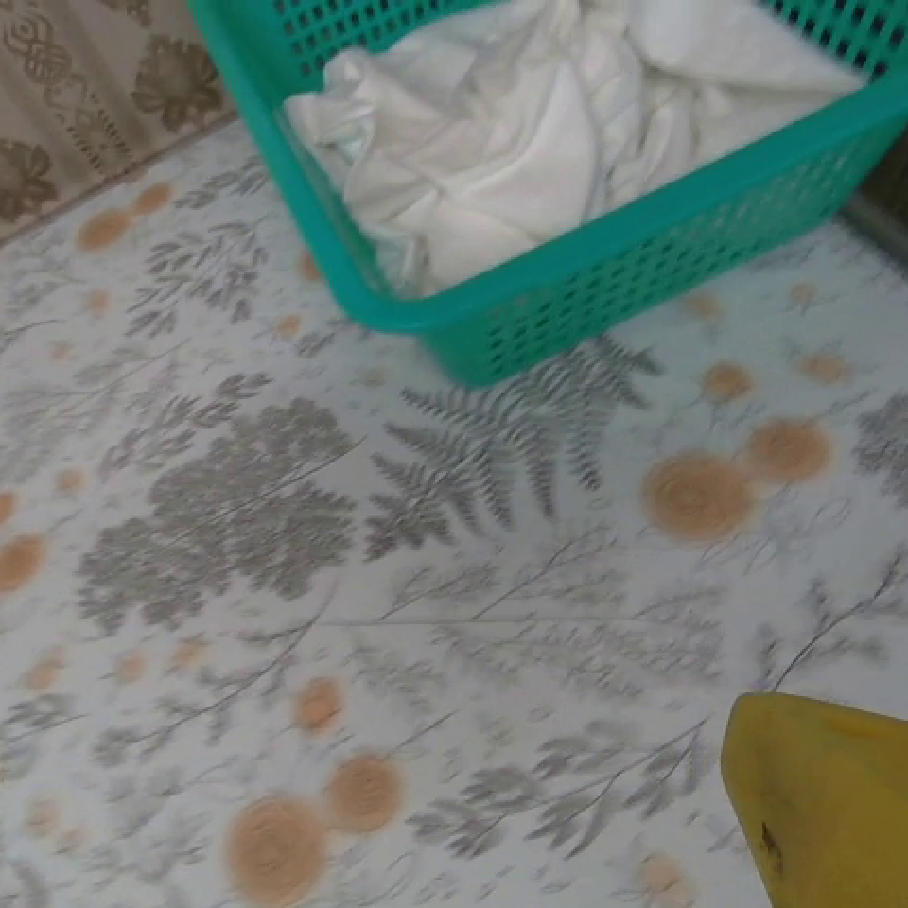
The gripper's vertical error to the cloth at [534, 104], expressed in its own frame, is 0.074 meters up.
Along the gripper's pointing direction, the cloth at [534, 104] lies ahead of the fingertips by 0.305 meters.
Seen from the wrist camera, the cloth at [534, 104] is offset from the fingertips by 0.086 meters right.
